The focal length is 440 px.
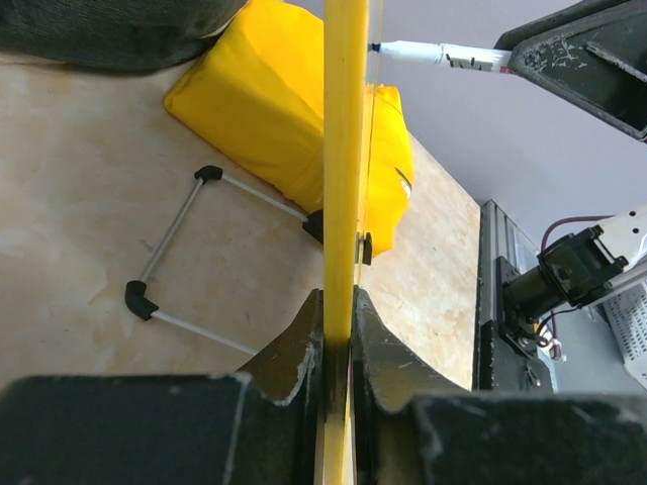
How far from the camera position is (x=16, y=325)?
0.697ft

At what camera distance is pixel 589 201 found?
2.693 ft

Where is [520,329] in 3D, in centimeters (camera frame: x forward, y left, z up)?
(57.0, -26.2, -11.6)

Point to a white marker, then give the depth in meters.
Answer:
(427,53), 0.196 meters

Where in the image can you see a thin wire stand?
(136, 300)

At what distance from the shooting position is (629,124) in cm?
21.3

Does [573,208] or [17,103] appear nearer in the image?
[17,103]

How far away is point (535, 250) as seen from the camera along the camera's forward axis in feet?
2.898

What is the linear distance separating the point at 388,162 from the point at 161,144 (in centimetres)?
26.3

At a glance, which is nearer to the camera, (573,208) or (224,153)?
(224,153)

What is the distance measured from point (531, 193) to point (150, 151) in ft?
2.462

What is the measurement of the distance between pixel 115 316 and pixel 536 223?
0.843m

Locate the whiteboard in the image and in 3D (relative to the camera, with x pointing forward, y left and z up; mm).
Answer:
[346, 152], at (73, -4, 15)

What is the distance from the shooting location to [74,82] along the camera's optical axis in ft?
1.067

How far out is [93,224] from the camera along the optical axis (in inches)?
10.62

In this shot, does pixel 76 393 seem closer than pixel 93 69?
Yes

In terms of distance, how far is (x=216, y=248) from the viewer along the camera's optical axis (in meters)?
0.324

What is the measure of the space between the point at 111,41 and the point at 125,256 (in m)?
0.164

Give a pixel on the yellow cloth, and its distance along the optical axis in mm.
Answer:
[255, 111], 374 mm

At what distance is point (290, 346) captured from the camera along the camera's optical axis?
0.318 ft

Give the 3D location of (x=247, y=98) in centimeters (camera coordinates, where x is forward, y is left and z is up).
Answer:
(37.2, 6.4, 12.2)
